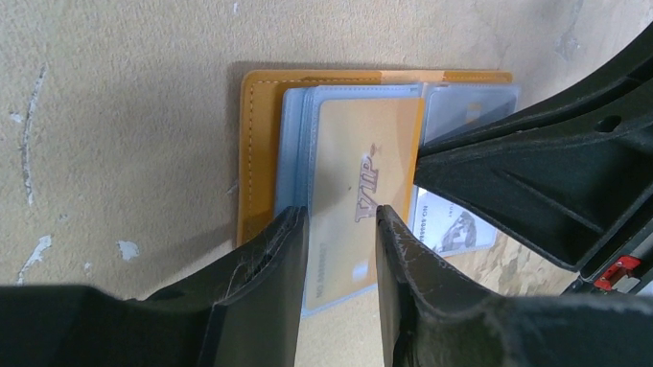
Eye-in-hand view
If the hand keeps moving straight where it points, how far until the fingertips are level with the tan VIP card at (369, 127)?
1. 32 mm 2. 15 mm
1
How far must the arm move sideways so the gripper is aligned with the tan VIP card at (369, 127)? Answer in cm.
Right by 1.0 cm
